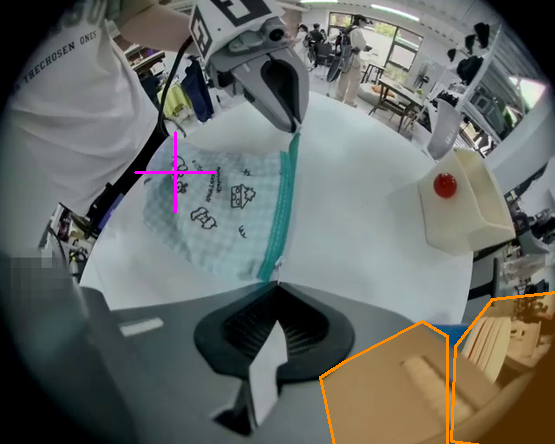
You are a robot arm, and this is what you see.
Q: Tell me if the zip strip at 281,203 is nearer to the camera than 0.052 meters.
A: No.
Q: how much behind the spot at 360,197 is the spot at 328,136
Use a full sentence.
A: Compared with the spot at 360,197, the spot at 328,136 is farther from the lens by 0.045 meters.
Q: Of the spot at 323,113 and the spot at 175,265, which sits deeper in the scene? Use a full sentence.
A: Comparing the spot at 323,113 with the spot at 175,265, the object at greater depth is the spot at 323,113.
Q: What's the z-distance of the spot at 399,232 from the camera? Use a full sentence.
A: By my estimate, the spot at 399,232 is 0.119 meters from the camera.
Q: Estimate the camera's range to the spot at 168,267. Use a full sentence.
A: From the lens, the spot at 168,267 is about 0.109 meters away.
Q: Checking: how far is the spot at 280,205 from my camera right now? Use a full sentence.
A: Along the camera's viewing axis, the spot at 280,205 is 0.117 meters out.
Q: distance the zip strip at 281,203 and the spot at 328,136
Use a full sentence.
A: The distance from the zip strip at 281,203 to the spot at 328,136 is 0.155 meters.
